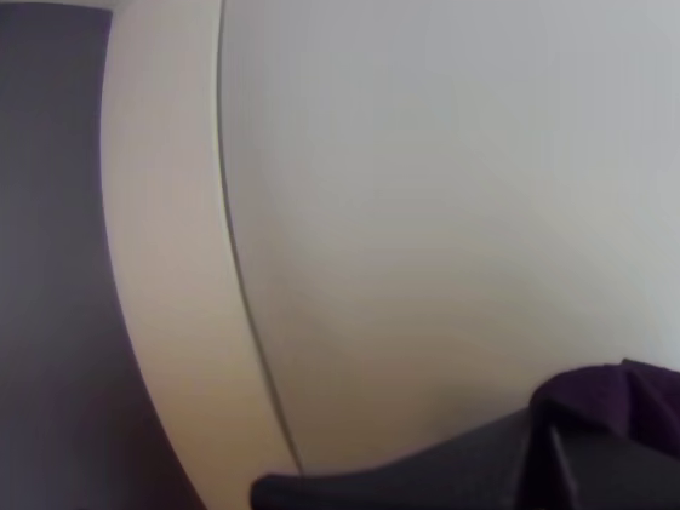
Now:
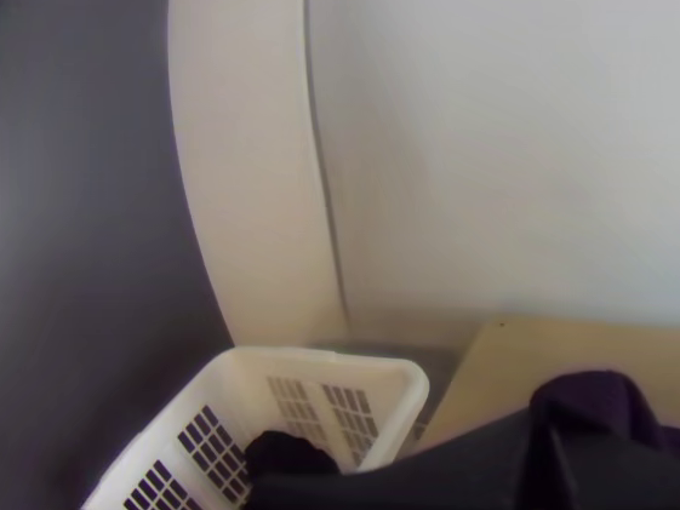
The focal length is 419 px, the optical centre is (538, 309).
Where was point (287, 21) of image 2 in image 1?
[216, 227]
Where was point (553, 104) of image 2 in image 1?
[461, 316]
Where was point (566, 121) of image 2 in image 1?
[474, 329]
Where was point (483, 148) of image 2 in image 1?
[406, 357]
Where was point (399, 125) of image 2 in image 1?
[331, 337]
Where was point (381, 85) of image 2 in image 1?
[309, 300]
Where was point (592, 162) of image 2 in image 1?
[502, 362]
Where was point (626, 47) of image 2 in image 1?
[517, 257]
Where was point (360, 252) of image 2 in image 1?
[315, 440]
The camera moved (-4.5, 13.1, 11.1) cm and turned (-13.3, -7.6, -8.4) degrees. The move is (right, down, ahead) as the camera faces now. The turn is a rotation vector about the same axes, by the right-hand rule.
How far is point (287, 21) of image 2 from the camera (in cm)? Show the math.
Same point in image 1: (216, 227)
Lens distortion: too large to triangulate
Depth by eye ≈ 50.6 cm
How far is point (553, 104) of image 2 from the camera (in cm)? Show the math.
Same point in image 1: (461, 316)
Lens distortion: too large to triangulate
Depth by eye ≈ 52.5 cm
